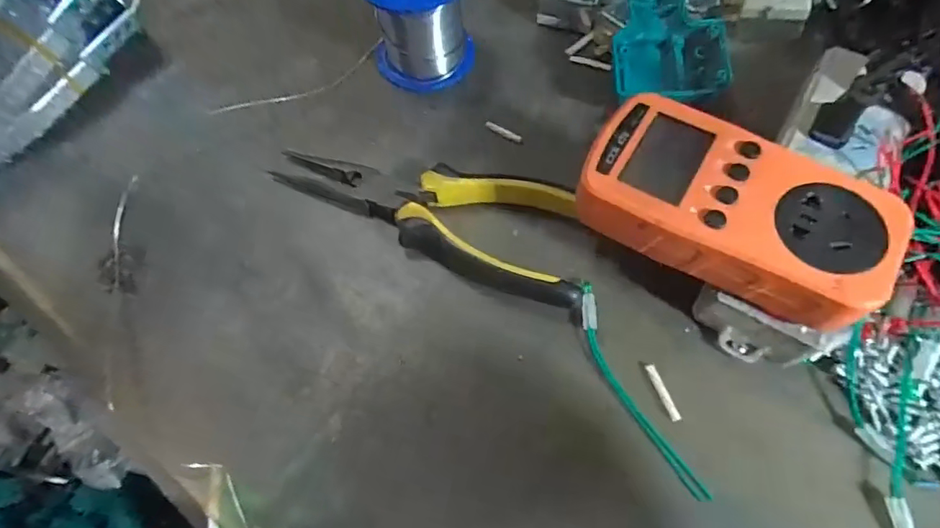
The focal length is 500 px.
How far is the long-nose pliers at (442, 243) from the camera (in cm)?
27.4
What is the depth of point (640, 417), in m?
0.241
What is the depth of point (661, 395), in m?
0.239
